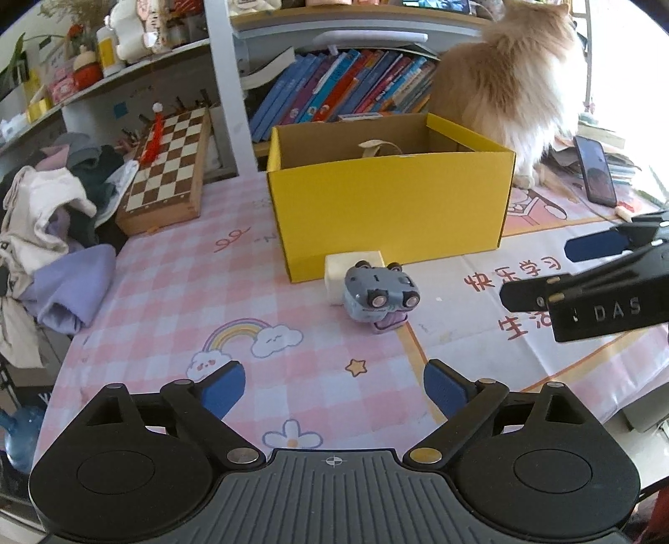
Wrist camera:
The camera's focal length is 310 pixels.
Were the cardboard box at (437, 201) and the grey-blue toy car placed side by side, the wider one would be the cardboard box.
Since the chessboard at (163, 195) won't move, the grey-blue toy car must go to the left in the image to meet it.
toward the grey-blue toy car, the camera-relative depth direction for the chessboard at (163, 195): closer
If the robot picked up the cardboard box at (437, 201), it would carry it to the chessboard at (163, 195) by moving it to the left in the frame.
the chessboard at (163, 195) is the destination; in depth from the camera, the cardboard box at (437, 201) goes farther
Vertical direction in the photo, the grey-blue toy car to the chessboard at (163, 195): up.
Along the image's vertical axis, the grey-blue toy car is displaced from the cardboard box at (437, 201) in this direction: down.
